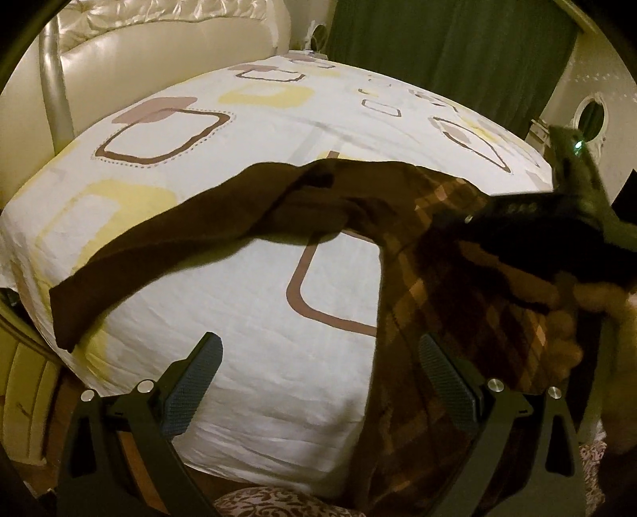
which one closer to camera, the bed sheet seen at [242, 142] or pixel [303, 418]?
Pixel [303, 418] is in front.
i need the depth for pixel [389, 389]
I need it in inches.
It's about 6 in away.
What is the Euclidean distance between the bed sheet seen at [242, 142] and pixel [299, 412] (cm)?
The distance is about 35 cm.
